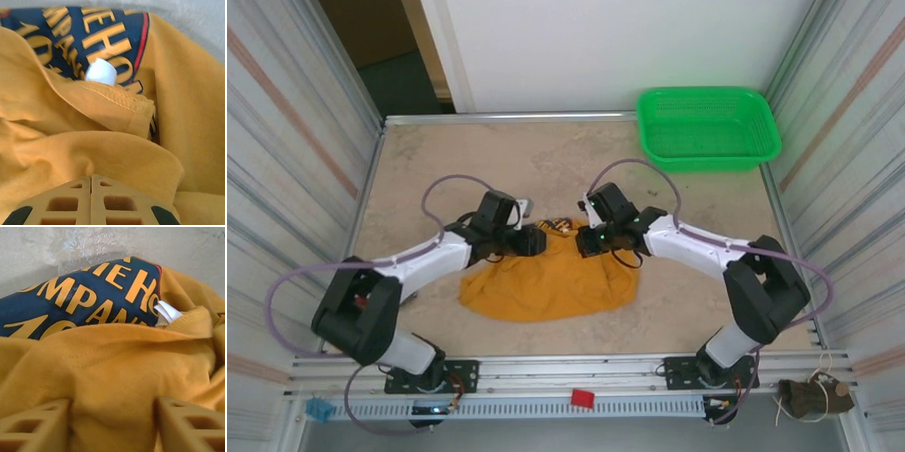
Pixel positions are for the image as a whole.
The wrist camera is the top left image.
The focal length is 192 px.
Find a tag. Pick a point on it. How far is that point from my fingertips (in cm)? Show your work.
Where the fingertips would meet: at (92, 184), depth ≈ 9.4 cm
Tag: at (100, 72), depth ≈ 11.9 cm
Ahead = object depth − fingertip depth = 11.9 − 9.4 = 2.5 cm
Right of the fingertips ≈ 0.6 cm
Down from the fingertips ≈ -6.1 cm
Straight-line distance = √(ahead² + right² + down²) = √(2.5² + 0.6² + (-6.1)²) = 6.6 cm
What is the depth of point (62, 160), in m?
0.10
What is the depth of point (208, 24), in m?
0.14
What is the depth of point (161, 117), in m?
0.13
